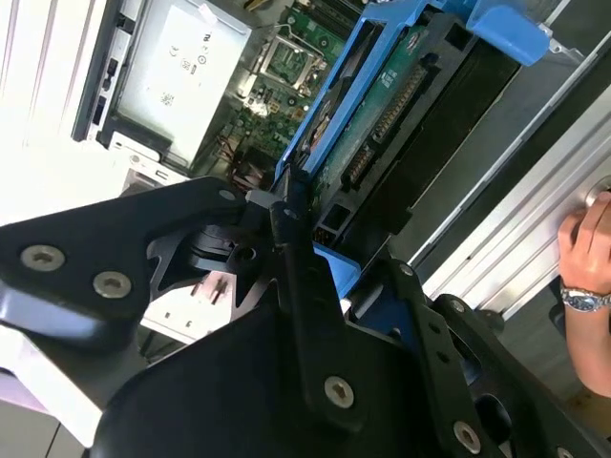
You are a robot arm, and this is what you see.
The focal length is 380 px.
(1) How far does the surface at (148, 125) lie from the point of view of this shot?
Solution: Roughly 33.7 cm from the viewpoint.
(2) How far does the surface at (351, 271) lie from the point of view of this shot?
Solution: Roughly 13.1 cm from the viewpoint.
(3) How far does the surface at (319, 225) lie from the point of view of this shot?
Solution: Roughly 13.0 cm from the viewpoint.
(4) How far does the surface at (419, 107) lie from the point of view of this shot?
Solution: Roughly 11.3 cm from the viewpoint.
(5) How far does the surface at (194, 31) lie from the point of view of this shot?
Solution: Roughly 29.7 cm from the viewpoint.
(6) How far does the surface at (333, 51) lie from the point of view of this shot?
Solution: Roughly 42.7 cm from the viewpoint.
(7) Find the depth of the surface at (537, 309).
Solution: The surface at (537, 309) sits about 160.8 cm away.
